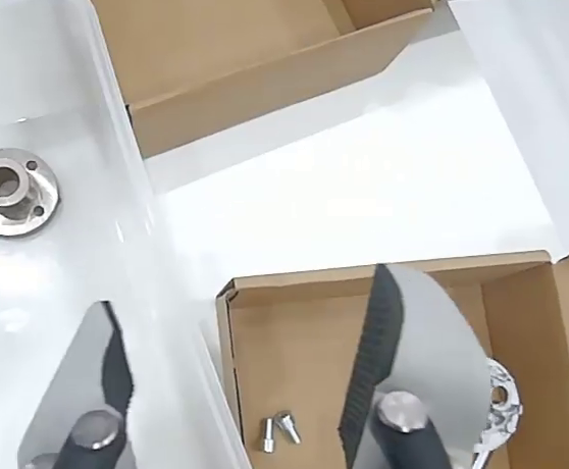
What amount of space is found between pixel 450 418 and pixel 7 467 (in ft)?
0.922

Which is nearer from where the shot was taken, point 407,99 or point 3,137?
point 3,137

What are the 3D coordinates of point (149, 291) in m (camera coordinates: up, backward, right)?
(-0.040, -0.313, -0.087)

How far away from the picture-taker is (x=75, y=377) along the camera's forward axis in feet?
0.315

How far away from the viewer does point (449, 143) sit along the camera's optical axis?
1.313 ft

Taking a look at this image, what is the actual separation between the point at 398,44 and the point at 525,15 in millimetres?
955

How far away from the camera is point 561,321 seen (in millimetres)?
311

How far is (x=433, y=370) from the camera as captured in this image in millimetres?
94

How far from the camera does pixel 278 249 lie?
0.343 metres

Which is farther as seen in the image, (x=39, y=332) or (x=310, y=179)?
(x=310, y=179)

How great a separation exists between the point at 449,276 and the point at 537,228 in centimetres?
12.0

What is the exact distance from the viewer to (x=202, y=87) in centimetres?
28.2

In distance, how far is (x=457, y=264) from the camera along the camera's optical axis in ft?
1.008

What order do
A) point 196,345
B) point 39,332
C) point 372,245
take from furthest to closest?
point 372,245
point 39,332
point 196,345

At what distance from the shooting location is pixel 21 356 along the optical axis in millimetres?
285

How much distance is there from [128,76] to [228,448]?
252 millimetres

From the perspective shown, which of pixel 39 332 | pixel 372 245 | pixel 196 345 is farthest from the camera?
pixel 372 245

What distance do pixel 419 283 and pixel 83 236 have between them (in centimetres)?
25.7

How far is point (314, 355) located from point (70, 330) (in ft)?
0.518

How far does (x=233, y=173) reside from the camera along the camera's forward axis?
1.141ft

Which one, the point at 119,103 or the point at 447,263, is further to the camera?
the point at 447,263

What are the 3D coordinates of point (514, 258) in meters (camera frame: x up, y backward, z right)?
(-0.019, -0.315, 0.144)

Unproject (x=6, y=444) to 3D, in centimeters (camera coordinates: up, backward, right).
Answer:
(-12.5, -27.2, -16.3)
